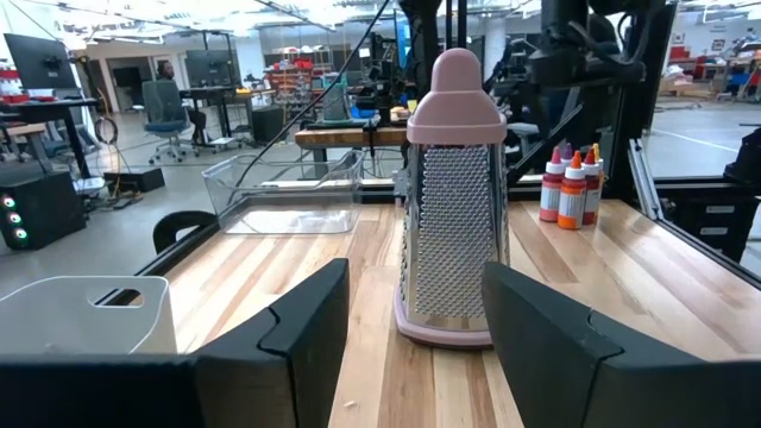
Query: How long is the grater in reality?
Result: 254 mm
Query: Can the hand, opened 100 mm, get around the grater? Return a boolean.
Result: True
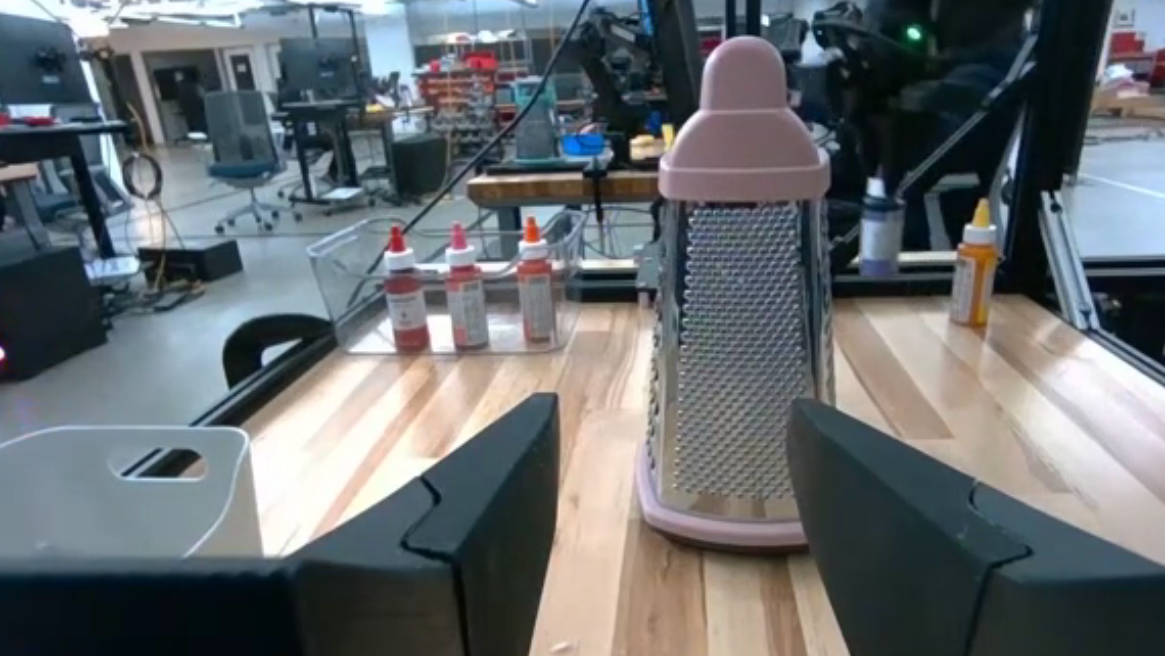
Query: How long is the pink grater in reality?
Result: 255 mm
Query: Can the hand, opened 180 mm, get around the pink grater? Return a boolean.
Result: True
